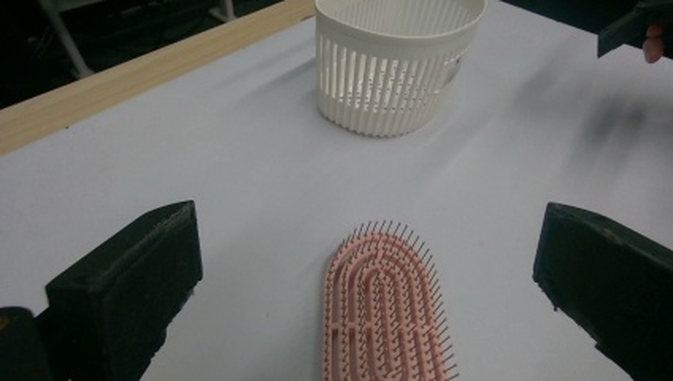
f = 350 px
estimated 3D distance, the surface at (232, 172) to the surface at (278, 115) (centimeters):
8.2
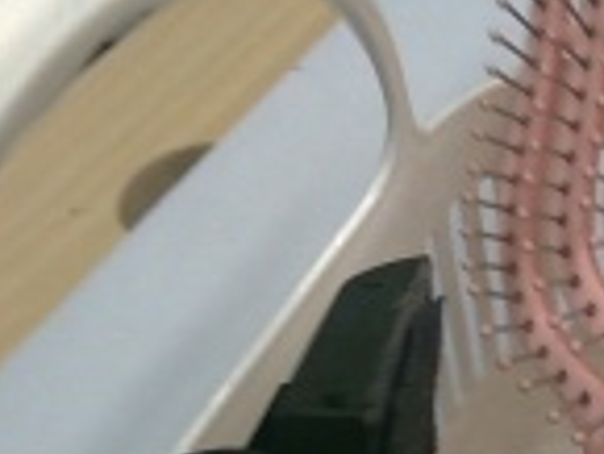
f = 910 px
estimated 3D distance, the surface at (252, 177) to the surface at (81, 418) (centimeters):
9.4
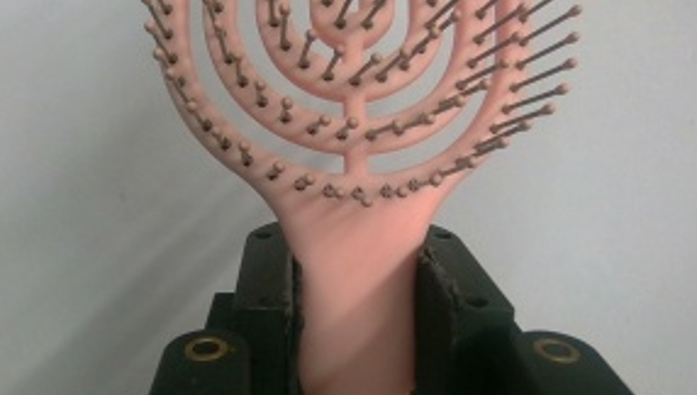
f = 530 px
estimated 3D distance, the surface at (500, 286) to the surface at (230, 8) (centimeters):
13.9
